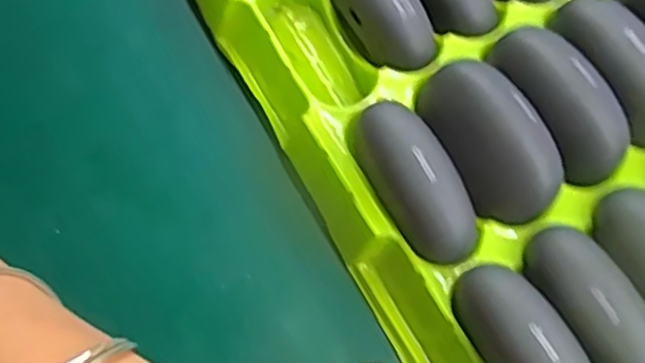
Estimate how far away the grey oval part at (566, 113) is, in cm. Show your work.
Opposite edges: (518, 29), (613, 173)
True span ≈ 6.5 cm
Span in the image = √((613 − 518)² + (173 − 29)²) = 173 px
Focal length ≈ 700 px
Distance = focal length × true span ÷ span in the image = 700 × 6.5 ÷ 173 = 26.3 cm
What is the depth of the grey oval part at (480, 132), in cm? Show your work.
Opposite edges: (448, 64), (538, 217)
True span ≈ 6.6 cm
Span in the image = √((538 − 448)² + (217 − 64)²) = 178 px
Distance = focal length × true span ÷ span in the image = 700 × 6.6 ÷ 178 = 26.0 cm
